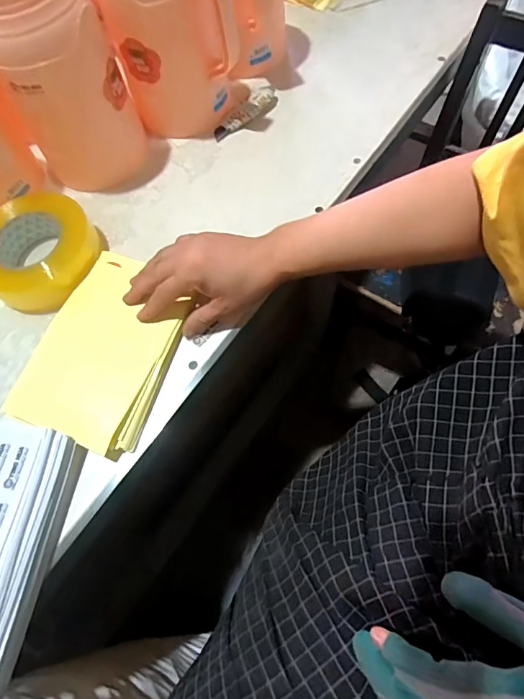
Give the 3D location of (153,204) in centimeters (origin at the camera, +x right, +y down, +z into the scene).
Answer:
(-13.9, -18.8, 55.6)

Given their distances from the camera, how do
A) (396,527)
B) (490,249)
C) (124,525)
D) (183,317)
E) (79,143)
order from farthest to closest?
1. (124,525)
2. (79,143)
3. (183,317)
4. (396,527)
5. (490,249)

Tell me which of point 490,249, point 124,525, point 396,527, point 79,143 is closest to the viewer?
point 490,249

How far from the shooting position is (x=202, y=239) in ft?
1.491

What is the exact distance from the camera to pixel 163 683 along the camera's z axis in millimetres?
556

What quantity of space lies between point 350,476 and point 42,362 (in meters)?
0.345

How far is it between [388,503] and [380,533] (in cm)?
2.7

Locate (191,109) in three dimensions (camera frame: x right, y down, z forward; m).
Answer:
(-0.098, -0.335, 0.597)

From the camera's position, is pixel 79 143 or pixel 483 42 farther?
pixel 483 42

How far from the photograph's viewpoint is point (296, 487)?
518 millimetres

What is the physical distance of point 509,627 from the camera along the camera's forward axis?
29.6 cm

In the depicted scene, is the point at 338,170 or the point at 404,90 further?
the point at 404,90

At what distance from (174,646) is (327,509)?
368 millimetres

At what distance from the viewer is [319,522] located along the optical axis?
1.530ft

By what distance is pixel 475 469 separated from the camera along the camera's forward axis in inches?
14.52

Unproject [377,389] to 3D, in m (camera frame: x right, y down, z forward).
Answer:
(0.240, 0.080, 0.943)

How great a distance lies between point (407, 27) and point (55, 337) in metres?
0.695

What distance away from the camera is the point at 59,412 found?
1.501 feet

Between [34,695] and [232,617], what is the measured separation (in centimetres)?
19.7

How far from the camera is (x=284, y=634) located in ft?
1.298

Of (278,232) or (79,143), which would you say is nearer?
(278,232)

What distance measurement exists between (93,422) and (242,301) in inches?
7.79

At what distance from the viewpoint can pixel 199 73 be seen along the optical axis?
559 mm
